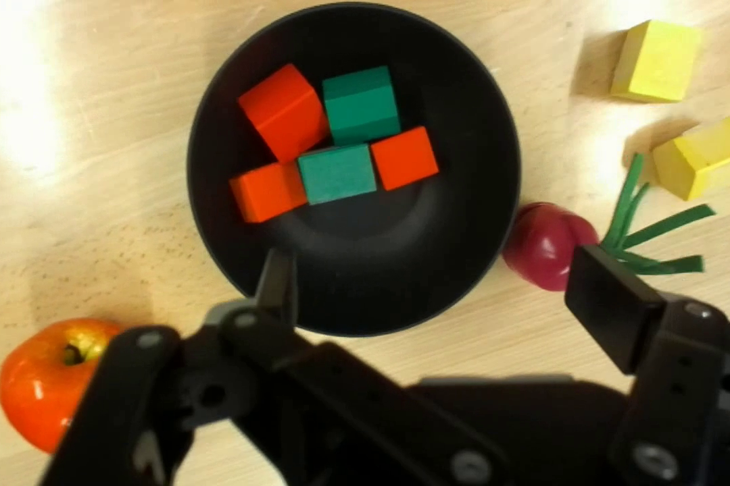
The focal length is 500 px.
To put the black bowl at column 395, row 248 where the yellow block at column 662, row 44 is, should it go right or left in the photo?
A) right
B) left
A
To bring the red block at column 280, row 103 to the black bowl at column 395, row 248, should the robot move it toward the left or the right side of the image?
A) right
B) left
A
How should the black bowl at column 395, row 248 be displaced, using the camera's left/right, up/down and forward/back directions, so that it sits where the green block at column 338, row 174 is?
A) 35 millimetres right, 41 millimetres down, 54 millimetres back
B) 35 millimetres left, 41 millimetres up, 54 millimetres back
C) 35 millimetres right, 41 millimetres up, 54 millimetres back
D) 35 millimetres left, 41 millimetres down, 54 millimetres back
B
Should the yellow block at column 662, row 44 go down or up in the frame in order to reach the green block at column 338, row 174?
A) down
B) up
A
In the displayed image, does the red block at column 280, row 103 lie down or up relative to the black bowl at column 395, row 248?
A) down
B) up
B
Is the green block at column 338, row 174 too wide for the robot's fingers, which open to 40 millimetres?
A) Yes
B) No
B
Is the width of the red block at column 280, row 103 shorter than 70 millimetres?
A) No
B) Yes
B
